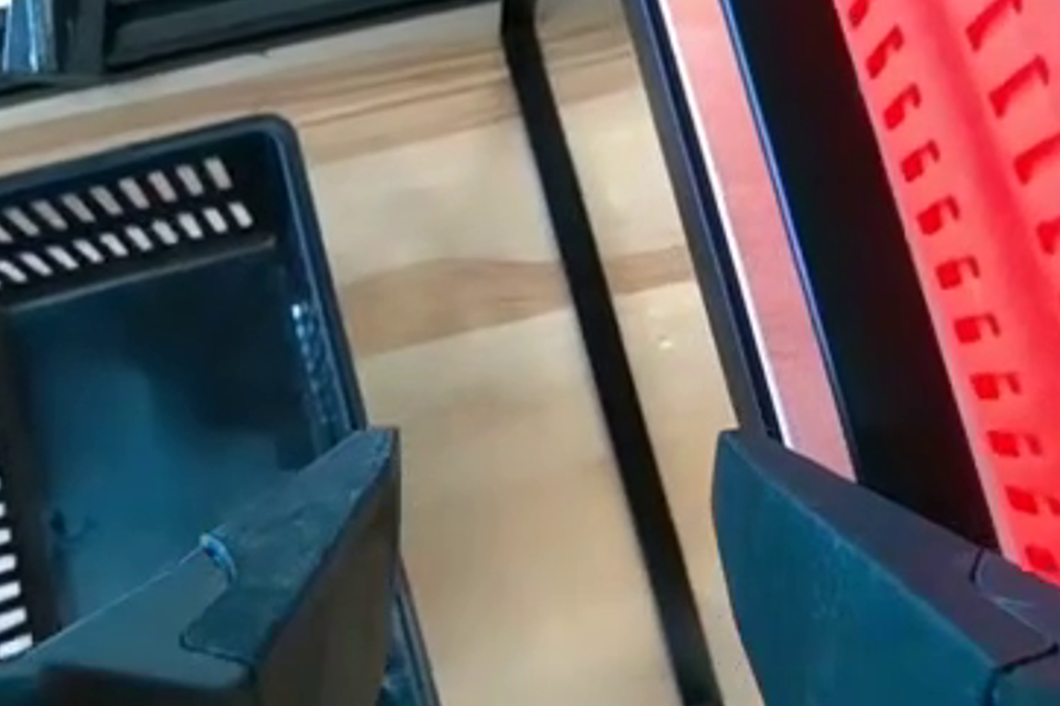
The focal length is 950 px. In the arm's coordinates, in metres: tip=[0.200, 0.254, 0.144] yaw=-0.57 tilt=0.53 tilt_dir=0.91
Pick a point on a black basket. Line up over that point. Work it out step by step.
Black basket: at (89, 361)
Going straight down, the gripper lands at: (499, 482)
Gap right in the image: about -0.114 m
Gap up in the image: about 0.033 m
Image right, in the arm's axes = (cos(yaw), sin(yaw)) = (cos(-0.57), sin(-0.57)) = (0.842, -0.540)
Image up, in the arm's axes = (-sin(yaw), cos(yaw)) = (0.540, 0.842)
Move = gap right * image right + gap up * image up = -0.114 * (0.842, -0.540) + 0.033 * (0.540, 0.842) = (-0.078, 0.089) m
New position = tip + move = (0.200, 0.254) + (-0.078, 0.089) = (0.122, 0.343) m
Distance to move = sqrt((-0.078)^2 + 0.089^2) = 0.118 m
Lined up before moving (within 0.02 m)? 0.118 >= 0.02, so no
